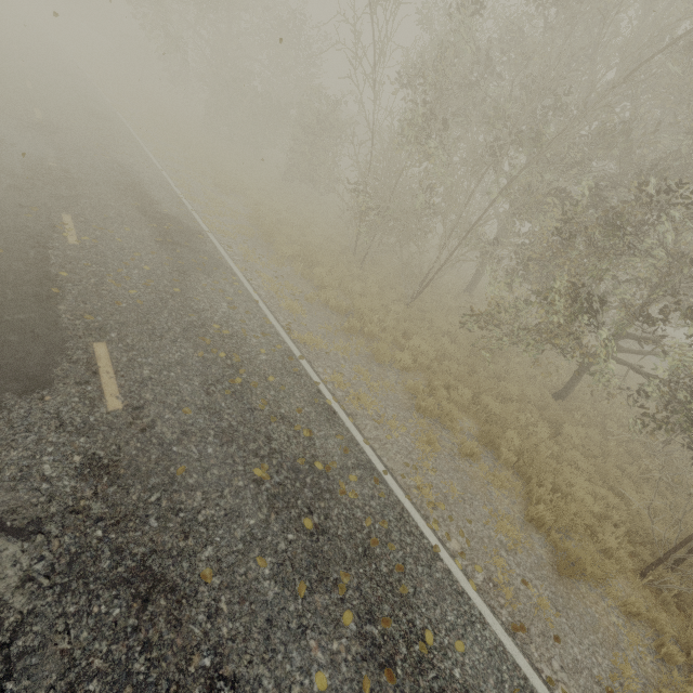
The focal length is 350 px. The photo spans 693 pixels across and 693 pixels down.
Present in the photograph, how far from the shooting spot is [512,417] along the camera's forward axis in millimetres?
9180

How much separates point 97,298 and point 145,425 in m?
3.21

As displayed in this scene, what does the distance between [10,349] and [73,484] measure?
2.55 m

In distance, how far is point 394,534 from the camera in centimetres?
517

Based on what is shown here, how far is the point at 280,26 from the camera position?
20.6 meters

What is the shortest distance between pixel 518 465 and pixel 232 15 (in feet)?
94.1

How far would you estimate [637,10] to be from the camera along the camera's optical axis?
47.4 ft

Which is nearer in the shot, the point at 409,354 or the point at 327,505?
the point at 327,505

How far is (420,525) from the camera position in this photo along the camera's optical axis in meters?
5.52

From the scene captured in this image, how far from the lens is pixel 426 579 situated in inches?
189

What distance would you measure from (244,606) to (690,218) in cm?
1014

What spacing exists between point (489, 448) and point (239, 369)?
5956mm

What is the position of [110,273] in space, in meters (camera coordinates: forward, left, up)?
(7.32, 4.98, 1.54)

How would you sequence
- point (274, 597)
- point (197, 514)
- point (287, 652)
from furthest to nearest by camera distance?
point (197, 514), point (274, 597), point (287, 652)

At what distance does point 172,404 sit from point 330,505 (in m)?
2.86

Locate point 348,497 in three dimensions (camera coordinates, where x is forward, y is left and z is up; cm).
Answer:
(533, -2, -232)

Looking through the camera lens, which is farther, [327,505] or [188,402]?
[188,402]

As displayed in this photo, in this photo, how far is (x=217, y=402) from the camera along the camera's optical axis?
5734mm

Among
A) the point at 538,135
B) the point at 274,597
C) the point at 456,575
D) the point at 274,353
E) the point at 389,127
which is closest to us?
the point at 274,597

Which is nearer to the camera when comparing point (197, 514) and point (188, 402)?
point (197, 514)

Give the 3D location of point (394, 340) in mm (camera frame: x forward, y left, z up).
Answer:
(10703, -1488, 184)

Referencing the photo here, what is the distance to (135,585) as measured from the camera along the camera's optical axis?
3486mm

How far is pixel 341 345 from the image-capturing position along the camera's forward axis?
9.19 metres
